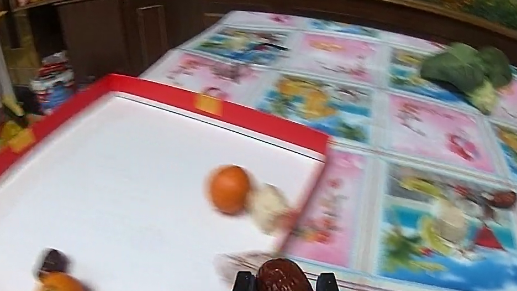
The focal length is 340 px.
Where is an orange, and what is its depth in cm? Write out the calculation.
Location: (229, 182)
Endpoints: (229, 165), (229, 214)
Size in pixels = 214 - 165 = 49 px
Real size ~ 3.3 cm
Depth = focal length * real size / size in pixels = 340 * 3.3 / 49 = 22.9 cm
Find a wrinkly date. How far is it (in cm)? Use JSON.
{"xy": [284, 290], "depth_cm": 11.9}
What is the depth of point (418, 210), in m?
0.266
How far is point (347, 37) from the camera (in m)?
0.520
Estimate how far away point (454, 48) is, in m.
0.427
